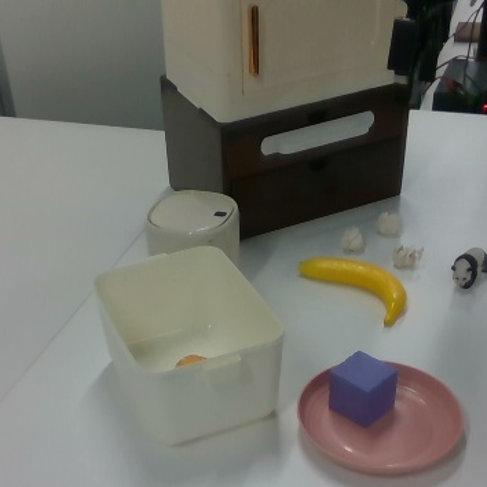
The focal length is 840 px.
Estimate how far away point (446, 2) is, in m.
0.979
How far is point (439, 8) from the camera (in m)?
1.028
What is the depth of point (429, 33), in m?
1.004
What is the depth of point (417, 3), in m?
0.981
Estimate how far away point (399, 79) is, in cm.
101.9
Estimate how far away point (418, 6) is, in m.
0.982
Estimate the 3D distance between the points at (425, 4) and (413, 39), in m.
0.044
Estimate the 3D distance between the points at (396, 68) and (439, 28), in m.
0.093
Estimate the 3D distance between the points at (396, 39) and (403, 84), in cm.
5.9
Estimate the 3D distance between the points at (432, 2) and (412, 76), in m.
0.086
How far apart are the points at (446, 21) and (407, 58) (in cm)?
13.2
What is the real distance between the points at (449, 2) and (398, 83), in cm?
10.5
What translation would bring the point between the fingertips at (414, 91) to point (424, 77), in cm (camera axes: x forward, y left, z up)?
2.9, -2.0, 2.6
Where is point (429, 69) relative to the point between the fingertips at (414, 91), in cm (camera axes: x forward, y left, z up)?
2.0, -2.5, 3.4
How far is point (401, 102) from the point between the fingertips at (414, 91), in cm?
4.9
